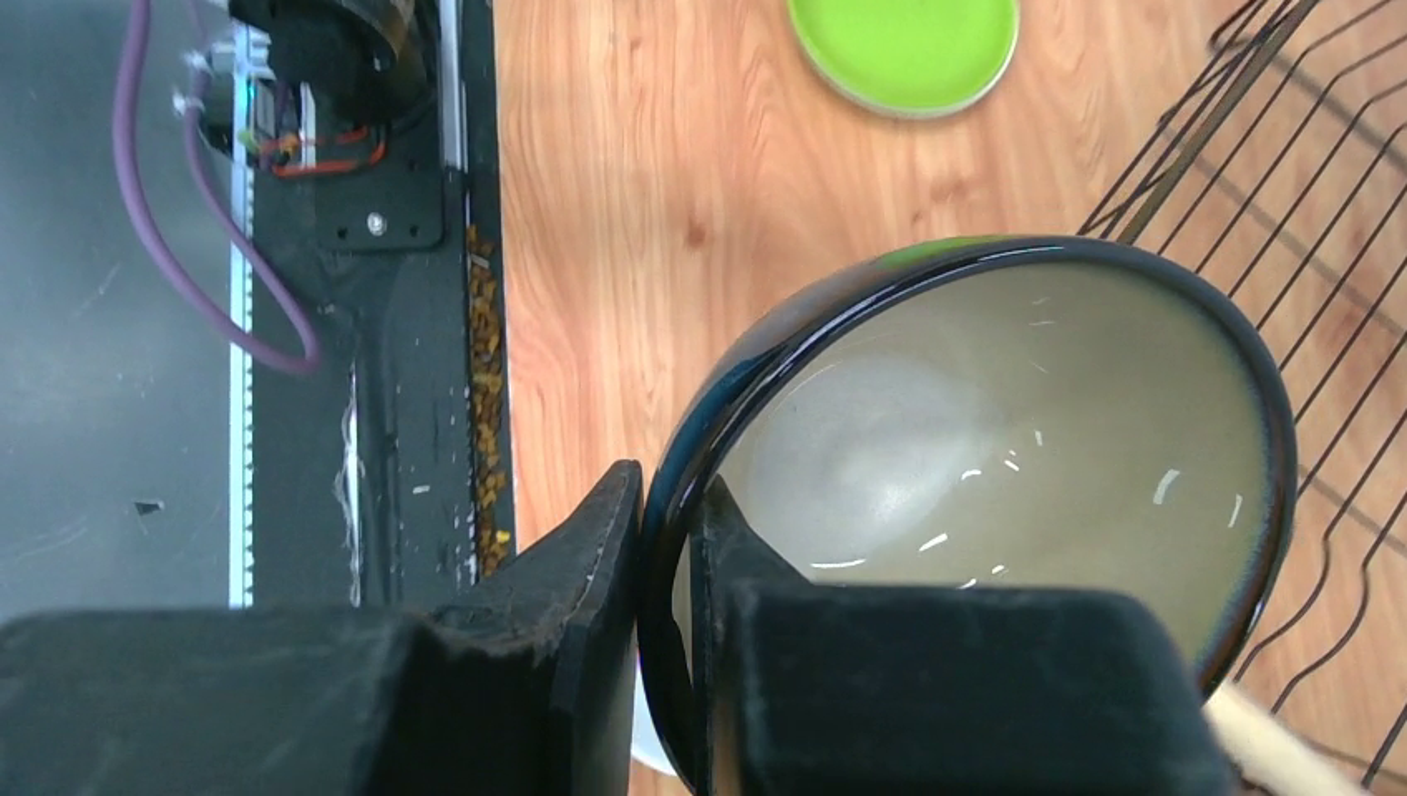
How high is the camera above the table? 0.413 m.
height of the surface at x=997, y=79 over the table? 0.019 m.
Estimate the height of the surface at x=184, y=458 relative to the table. 0.000 m.
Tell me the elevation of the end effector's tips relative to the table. 0.262 m.
